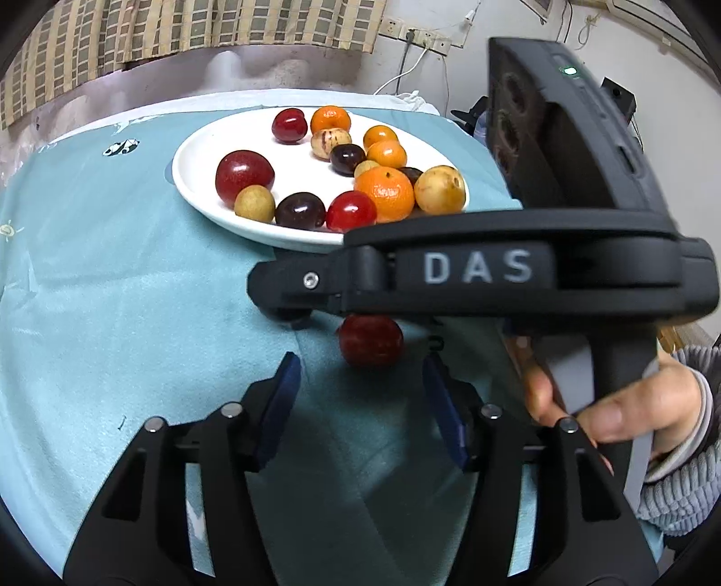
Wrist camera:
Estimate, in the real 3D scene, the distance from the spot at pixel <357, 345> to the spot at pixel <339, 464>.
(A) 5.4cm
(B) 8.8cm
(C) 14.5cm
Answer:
A
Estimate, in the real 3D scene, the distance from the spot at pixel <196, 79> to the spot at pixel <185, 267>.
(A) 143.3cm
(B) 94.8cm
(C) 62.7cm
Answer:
B
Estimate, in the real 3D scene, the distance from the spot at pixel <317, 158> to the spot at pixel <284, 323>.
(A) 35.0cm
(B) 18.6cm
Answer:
B
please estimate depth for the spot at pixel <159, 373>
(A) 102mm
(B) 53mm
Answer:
A
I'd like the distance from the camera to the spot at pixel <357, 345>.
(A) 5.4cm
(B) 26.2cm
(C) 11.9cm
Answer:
C
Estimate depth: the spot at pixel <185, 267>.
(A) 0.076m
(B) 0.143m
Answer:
B
